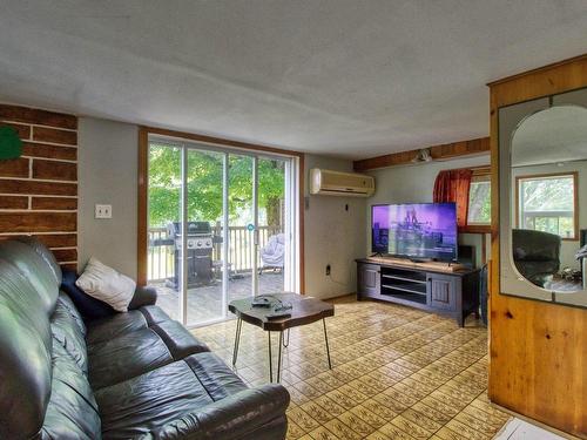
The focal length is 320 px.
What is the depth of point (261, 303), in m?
2.42
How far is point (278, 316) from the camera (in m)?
2.16
